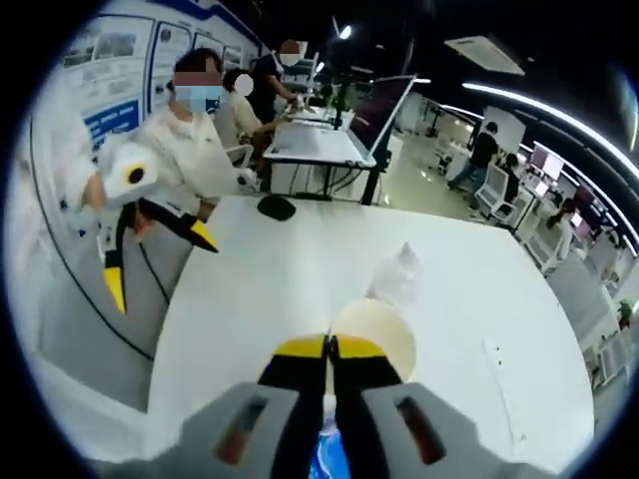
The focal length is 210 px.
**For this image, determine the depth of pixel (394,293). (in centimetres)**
21.3

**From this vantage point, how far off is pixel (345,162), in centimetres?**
45.8

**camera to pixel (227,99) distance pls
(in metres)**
1.231

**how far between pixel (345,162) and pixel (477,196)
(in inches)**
108.3

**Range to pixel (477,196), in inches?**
90.0

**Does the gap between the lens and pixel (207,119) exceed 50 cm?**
Yes.

